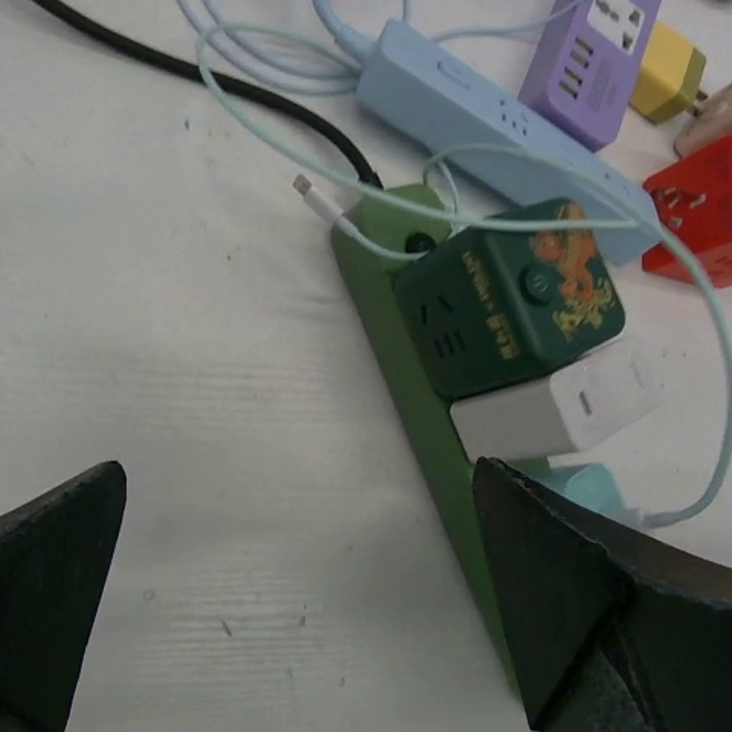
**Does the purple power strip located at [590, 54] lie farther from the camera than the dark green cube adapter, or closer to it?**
farther

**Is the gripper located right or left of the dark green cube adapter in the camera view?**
left

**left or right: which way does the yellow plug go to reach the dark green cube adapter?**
left

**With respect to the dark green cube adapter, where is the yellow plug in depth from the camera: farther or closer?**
farther

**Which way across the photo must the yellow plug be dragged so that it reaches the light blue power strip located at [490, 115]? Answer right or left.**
left

